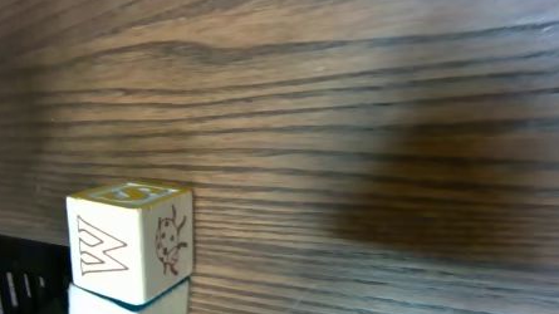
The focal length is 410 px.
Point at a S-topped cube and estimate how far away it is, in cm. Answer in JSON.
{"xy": [131, 219], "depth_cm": 11.6}
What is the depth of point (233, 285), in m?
0.141
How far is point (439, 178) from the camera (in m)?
0.105
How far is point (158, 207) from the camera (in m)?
0.124
